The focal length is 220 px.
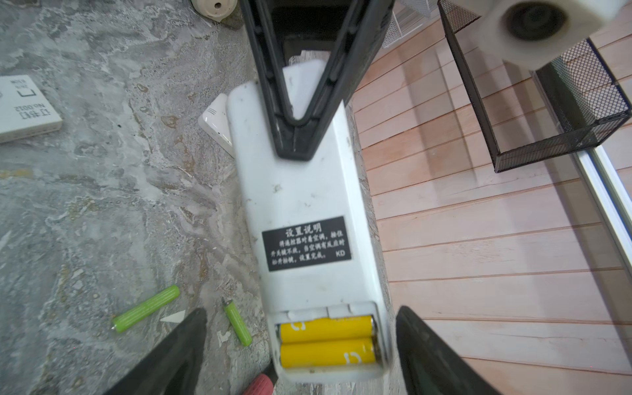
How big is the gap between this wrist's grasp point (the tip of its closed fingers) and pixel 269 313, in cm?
1.5

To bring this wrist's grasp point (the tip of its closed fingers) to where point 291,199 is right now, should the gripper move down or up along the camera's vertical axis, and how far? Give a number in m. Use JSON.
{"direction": "up", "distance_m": 0.048}

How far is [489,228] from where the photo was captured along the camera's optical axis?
457 millimetres

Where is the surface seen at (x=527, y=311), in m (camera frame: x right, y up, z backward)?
(0.419, -0.204, -0.405)

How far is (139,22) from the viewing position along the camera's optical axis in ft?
0.730

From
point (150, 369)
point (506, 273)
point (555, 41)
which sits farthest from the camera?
point (506, 273)

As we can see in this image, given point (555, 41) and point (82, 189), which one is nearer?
point (555, 41)

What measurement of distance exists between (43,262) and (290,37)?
0.629ft

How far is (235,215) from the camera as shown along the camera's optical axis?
24.9cm

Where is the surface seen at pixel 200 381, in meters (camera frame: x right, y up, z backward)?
(-0.082, -0.145, -0.182)

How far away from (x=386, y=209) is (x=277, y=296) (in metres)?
0.544

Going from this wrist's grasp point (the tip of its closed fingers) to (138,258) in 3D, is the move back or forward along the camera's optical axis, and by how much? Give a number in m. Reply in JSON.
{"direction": "forward", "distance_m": 0.077}

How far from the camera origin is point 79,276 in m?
0.145

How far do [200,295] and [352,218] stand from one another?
6.77 inches

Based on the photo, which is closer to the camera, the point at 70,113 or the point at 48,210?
the point at 48,210

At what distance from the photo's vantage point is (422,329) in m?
0.077

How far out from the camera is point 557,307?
38.5cm

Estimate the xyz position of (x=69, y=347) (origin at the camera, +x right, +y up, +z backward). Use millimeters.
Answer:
(-140, -88, -134)

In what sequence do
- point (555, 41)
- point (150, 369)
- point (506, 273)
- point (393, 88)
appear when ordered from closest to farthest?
point (150, 369)
point (555, 41)
point (506, 273)
point (393, 88)

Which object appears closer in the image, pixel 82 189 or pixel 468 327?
pixel 82 189

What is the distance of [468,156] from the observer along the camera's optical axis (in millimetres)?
500

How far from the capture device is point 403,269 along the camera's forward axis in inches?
21.24

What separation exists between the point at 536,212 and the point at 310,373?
1.810ft

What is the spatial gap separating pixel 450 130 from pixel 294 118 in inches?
22.93

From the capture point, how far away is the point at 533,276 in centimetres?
40.9

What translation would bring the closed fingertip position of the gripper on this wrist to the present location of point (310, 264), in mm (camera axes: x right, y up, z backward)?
(5, 22, -1)

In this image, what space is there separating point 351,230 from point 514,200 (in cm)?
53.8
